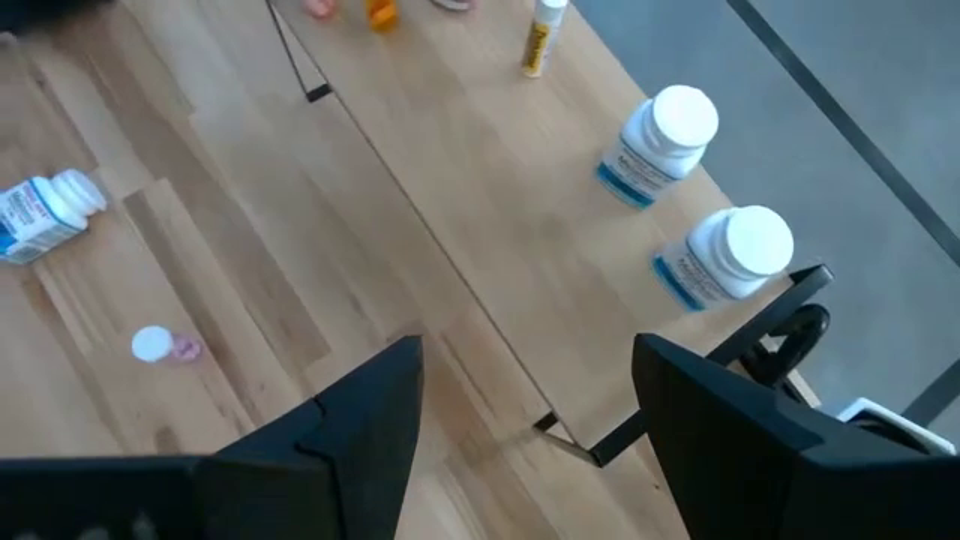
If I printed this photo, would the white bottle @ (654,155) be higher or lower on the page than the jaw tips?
The white bottle @ (654,155) is higher in the photo.
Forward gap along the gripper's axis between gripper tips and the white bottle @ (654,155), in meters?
0.193 meters along the approach axis.
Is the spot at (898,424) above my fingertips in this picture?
No.
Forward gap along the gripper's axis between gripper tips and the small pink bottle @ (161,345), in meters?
0.228 meters along the approach axis.
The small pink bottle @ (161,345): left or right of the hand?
Left for the small pink bottle @ (161,345).
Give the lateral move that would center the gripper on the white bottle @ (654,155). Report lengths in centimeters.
Maybe 8.6 centimeters right.
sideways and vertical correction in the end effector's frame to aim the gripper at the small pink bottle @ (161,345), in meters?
Shift 0.263 meters left and 0.129 meters down.
